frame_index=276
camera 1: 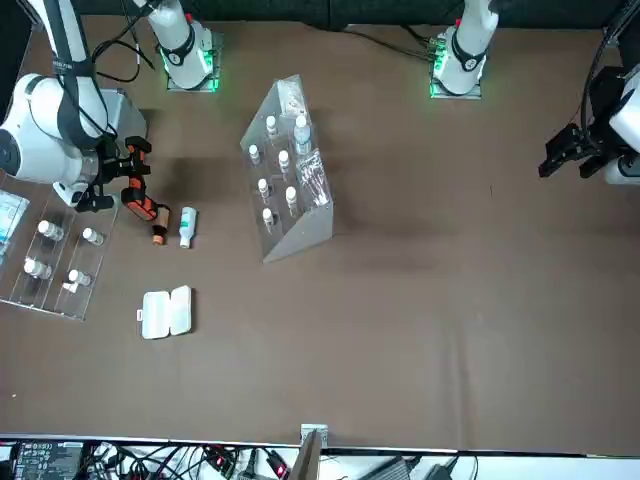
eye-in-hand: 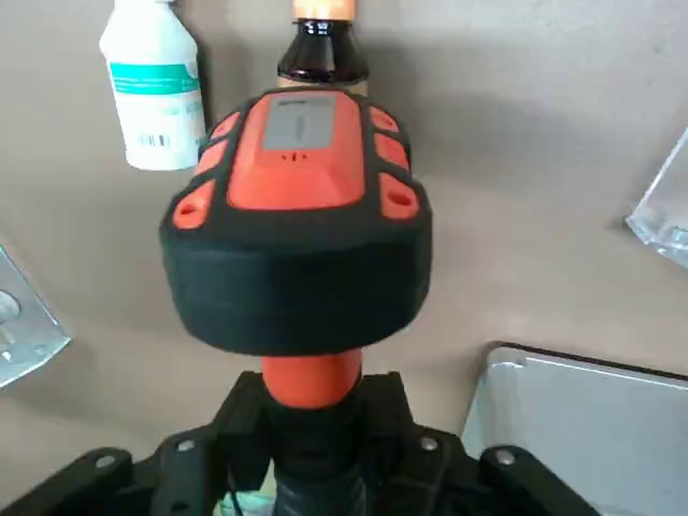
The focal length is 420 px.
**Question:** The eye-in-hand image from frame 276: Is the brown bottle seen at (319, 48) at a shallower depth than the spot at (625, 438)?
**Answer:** Yes

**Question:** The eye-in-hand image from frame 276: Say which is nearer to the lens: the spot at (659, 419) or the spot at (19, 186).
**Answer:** spot at (659, 419)

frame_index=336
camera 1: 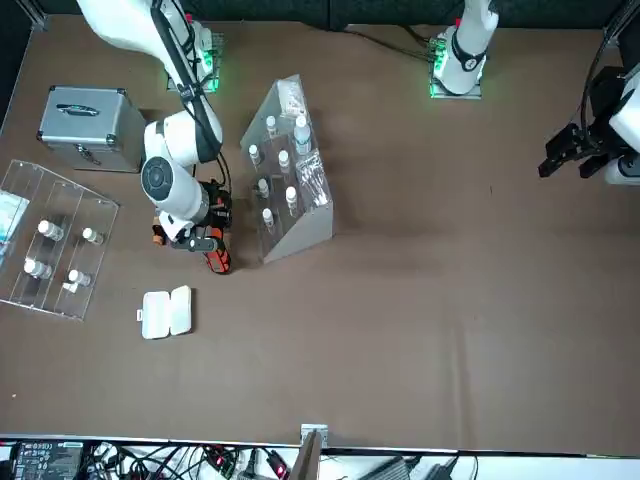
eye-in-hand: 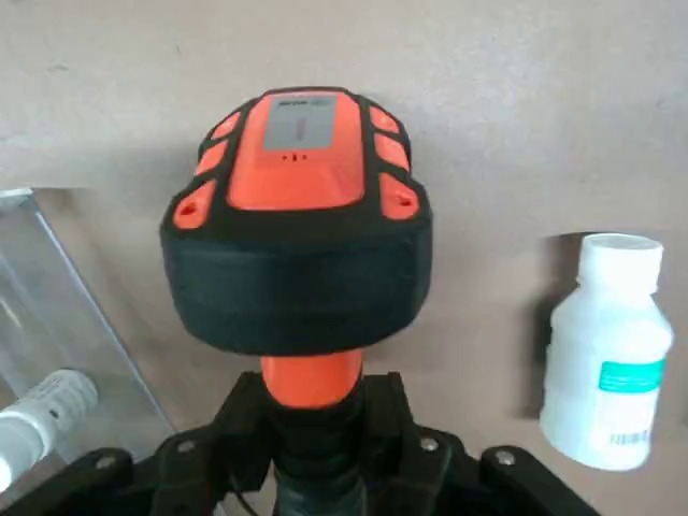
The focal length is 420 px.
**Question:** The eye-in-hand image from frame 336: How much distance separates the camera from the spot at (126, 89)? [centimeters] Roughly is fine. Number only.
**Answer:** 18

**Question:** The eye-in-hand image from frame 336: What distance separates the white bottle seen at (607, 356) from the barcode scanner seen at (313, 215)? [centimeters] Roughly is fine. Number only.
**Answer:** 15

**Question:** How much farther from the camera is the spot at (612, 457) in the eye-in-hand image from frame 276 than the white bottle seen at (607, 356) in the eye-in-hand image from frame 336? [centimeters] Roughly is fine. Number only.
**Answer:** 4

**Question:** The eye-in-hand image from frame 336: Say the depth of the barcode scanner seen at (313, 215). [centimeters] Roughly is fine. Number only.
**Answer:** 8

